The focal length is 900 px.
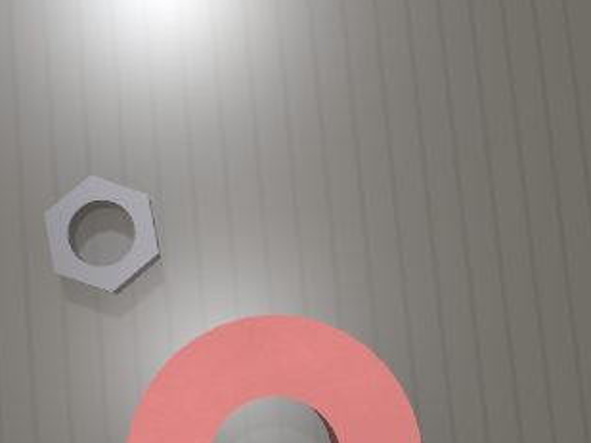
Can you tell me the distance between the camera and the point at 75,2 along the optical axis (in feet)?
0.792

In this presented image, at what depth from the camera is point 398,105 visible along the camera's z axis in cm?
24.6

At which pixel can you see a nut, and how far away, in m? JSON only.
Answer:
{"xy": [79, 210], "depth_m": 0.223}

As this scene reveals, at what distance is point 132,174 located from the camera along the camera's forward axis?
23.7cm

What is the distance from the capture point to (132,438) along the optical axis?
210 mm

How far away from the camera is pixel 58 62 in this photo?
239mm

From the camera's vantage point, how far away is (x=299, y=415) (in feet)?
0.765

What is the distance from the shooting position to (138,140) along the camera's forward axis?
238 millimetres

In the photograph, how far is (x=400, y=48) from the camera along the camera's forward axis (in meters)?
0.249
